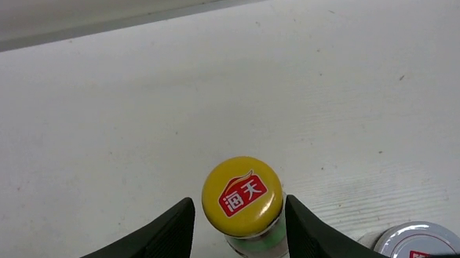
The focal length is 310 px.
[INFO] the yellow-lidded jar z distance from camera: 12.9 cm
